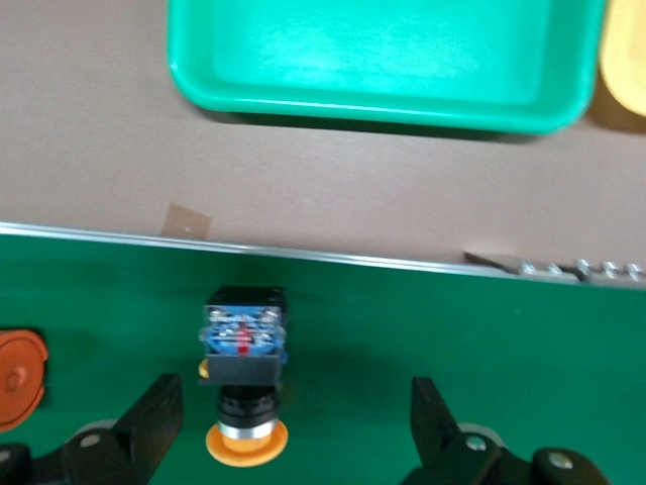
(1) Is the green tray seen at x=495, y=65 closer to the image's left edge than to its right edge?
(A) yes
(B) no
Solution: B
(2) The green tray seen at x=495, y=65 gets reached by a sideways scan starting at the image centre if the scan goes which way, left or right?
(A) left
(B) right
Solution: B
